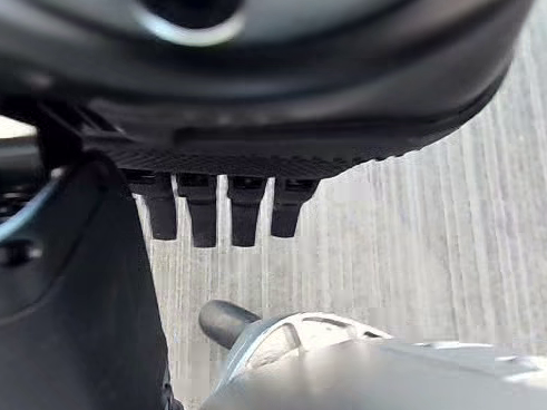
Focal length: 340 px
[request] Depth to pixel column 301, row 150, please. Reply in plain English.
[reply] The depth is 72mm.
[request] Which one's further back, pixel column 169, row 290 or pixel column 546, row 68? Reply in plain English.
[reply] It would be pixel column 546, row 68.
[request] How far does the camera sit from pixel column 135, row 230? Reply in plain English.
[reply] Roughly 65mm.
[request] Give the depth of pixel column 538, row 76 relative to the camera. Reply in plain English.
[reply] The camera is 692mm from pixel column 538, row 76.
[request] Compute the depth of pixel column 244, row 397 in camera coordinates. Reply in plain English.
[reply] The camera is 108mm from pixel column 244, row 397.
[request] Could you work out the distance between pixel column 538, row 76 and pixel column 546, row 68? Reply in plain English.
[reply] Somewhere around 25mm.
